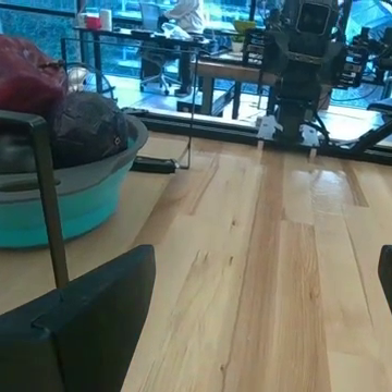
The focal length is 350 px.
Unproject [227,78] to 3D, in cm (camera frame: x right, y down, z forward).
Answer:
(18.3, -65.6, 195.8)

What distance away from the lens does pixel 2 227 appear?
0.930 feet

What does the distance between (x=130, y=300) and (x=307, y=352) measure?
23.1cm

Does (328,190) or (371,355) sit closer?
(371,355)

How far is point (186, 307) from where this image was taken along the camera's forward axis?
311 millimetres

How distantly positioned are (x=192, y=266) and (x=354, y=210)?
270mm

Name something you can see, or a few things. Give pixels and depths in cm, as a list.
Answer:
- bowl (23,212): 27.2 cm

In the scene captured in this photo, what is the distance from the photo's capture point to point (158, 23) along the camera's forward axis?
366.9cm

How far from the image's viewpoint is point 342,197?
52.5 cm

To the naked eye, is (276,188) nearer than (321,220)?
No

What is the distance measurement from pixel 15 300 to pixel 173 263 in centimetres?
15.1

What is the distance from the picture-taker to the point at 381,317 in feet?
0.99

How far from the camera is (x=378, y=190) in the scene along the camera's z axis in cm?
55.8

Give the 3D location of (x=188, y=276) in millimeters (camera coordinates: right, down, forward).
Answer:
(-6, 80, 350)

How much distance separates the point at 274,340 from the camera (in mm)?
279

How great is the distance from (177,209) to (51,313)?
404mm

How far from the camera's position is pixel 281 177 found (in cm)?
58.5

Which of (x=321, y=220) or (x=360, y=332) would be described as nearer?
(x=360, y=332)
